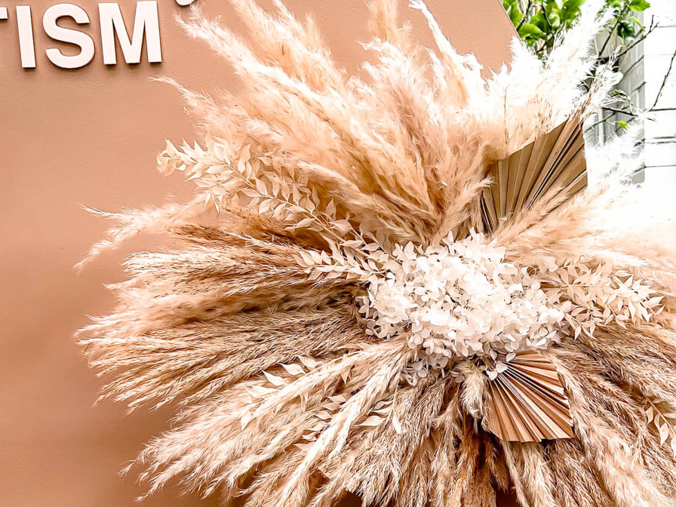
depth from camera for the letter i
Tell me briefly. Roughly 5.2 feet.
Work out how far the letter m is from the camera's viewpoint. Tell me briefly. 5.3 feet or so.
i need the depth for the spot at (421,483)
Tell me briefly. Estimated at 5.0 feet.
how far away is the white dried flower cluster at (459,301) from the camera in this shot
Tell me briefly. I'd estimate 4.9 feet.
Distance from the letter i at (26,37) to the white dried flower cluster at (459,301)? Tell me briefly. 2.4 feet or so.
